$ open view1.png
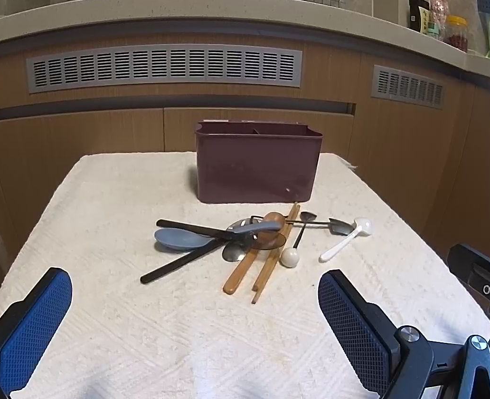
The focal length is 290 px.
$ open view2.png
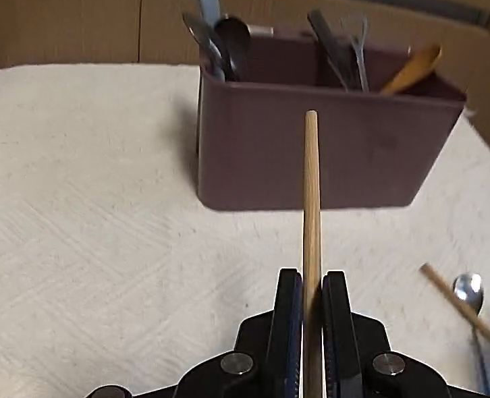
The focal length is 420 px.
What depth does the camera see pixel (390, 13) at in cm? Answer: 42.9 cm
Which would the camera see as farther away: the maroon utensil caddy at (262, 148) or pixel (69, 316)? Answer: the maroon utensil caddy at (262, 148)
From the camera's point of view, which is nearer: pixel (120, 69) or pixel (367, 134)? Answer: pixel (367, 134)
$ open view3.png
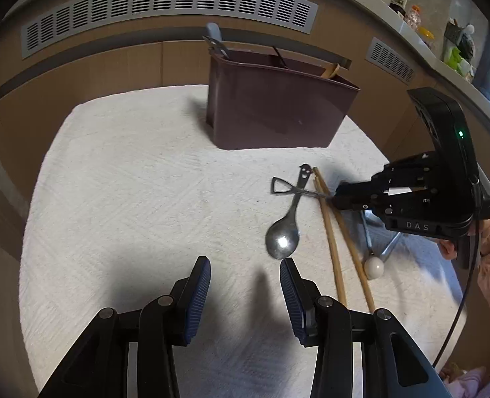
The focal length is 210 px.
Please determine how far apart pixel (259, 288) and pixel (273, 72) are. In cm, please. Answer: 19.1 cm
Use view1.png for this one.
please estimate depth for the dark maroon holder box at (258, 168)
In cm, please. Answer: 41.5 cm
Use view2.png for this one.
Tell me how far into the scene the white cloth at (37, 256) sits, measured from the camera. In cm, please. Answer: 24.9 cm
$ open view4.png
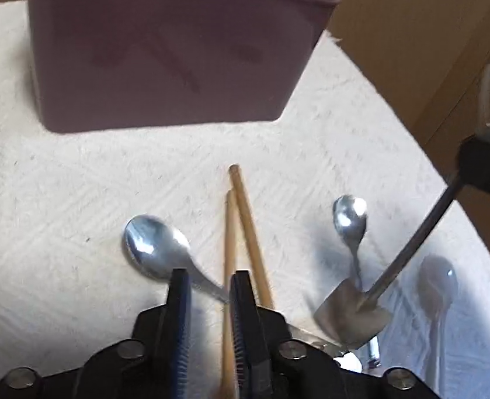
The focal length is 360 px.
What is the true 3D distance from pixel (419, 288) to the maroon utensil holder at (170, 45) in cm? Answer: 21.7 cm
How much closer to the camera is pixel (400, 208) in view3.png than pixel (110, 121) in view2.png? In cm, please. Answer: 22.0 cm
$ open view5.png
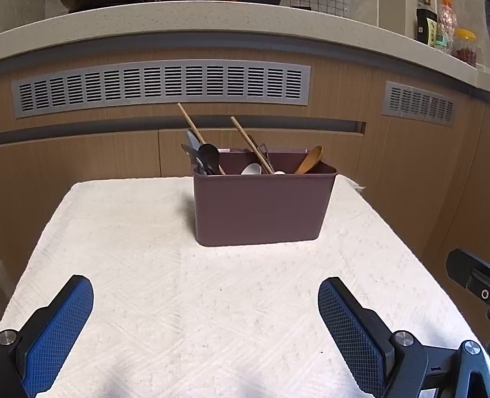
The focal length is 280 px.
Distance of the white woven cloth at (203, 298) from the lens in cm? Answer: 29.2 cm
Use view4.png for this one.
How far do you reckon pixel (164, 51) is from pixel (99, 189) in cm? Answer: 8.5 cm
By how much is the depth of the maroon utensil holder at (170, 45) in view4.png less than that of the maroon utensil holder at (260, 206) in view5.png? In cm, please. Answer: 17.2 cm
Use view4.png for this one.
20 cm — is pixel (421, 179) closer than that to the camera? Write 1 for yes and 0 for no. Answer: 0
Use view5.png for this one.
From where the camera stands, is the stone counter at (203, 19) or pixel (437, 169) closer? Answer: the stone counter at (203, 19)
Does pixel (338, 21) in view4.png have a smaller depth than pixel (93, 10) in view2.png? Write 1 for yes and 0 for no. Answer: 0
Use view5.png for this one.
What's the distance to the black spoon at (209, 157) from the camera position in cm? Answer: 37.1 cm
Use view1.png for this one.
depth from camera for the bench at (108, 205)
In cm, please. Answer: 39.5 cm
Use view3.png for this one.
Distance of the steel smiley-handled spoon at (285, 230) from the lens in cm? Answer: 17.4 cm
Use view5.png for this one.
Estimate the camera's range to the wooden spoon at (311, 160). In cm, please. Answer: 40.0 cm
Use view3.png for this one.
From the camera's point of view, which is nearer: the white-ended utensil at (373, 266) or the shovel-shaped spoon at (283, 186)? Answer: the white-ended utensil
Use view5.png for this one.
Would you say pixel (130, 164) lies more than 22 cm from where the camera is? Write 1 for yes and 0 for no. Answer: 1
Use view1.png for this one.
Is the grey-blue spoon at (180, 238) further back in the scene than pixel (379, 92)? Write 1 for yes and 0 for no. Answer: 0
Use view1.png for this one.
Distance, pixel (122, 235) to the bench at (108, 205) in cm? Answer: 8.1 cm
